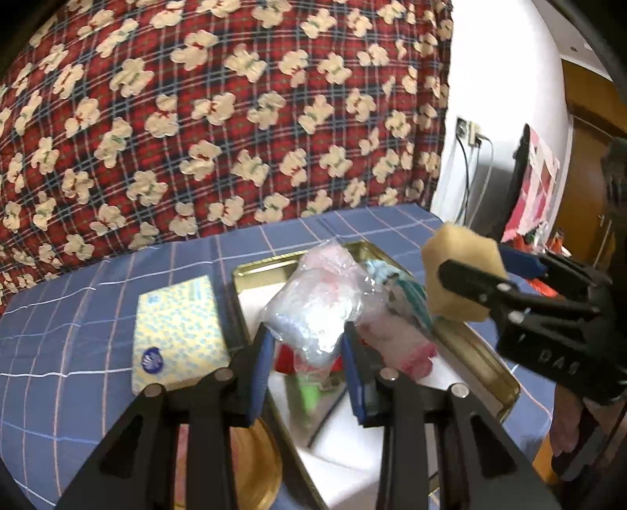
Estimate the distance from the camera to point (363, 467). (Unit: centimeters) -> Roughly 12.0cm
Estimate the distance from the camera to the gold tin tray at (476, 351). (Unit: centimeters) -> Roughly 18.5cm
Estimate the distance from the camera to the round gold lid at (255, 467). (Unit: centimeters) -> Roughly 10.8cm
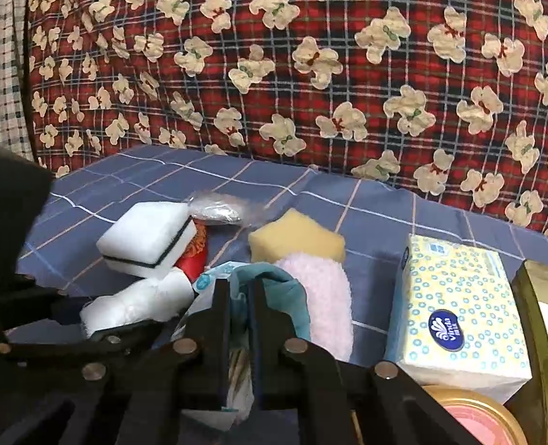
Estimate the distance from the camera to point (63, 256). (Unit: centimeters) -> Roughly 23.6cm
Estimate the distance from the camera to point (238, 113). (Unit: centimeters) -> Roughly 45.1cm
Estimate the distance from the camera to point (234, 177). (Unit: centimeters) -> Roughly 42.3cm
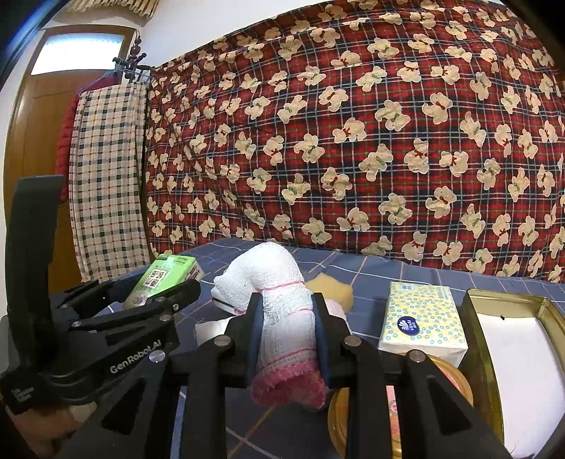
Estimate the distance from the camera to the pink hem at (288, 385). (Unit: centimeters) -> Roughly 7.7cm
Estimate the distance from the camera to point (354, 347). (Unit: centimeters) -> Roughly 7.2cm
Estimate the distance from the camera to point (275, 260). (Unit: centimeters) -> Roughly 12.2cm
